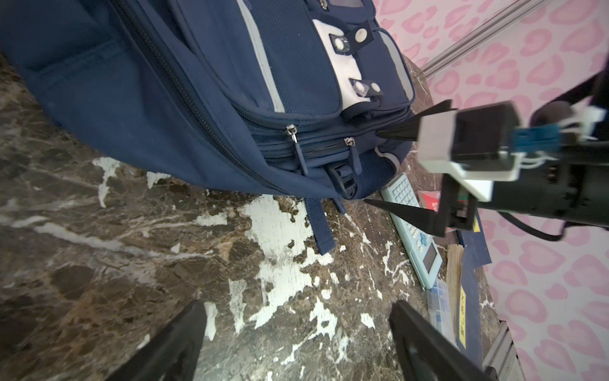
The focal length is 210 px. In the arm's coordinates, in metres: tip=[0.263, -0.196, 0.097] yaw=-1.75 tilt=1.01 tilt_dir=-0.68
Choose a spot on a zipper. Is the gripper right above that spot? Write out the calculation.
Zipper: pixel (127, 16)
Going straight down, the gripper lands at: (221, 300)
Error right in the image ≈ -0.088 m
Error up in the image ≈ 0.133 m
Image right, in the arm's axes = (cos(yaw), sin(yaw)) = (cos(-1.75), sin(-1.75)) = (-0.178, -0.984)
Image up, in the arm's axes = (-sin(yaw), cos(yaw)) = (0.984, -0.178)
Move = error right × image right + error up × image up = -0.088 × (-0.178, -0.984) + 0.133 × (0.984, -0.178) = (0.147, 0.063) m
Goal = tip + move = (0.263, -0.196) + (0.147, 0.063) = (0.410, -0.133) m
Length of the move = √(0.147² + 0.063²) = 0.160 m
Lined up (within 0.02 m)? 0.160 ≥ 0.02, so no
